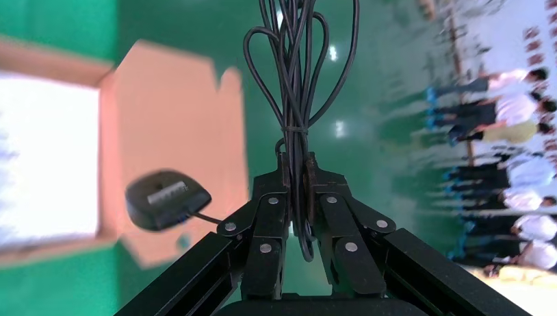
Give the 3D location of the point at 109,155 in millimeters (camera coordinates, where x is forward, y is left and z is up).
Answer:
(438, 250, 4)

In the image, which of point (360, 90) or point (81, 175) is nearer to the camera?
point (81, 175)

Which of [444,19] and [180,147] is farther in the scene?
[444,19]

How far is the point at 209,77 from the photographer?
60.4cm

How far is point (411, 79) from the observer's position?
2.866 meters

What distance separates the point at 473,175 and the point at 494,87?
0.994 m

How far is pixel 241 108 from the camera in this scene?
26.17 inches

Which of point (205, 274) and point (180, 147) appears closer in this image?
point (205, 274)

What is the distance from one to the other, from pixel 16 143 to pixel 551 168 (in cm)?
365.3

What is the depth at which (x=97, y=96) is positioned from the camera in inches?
17.17

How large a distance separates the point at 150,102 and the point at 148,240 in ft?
0.742

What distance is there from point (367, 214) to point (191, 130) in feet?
1.614

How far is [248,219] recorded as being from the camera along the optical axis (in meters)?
0.106

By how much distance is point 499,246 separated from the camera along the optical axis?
9.041 feet

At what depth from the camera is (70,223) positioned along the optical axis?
0.391m

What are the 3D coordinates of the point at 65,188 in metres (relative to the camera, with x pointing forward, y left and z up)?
(0.392, 0.283, -0.040)

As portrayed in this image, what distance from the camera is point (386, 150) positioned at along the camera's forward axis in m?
2.259
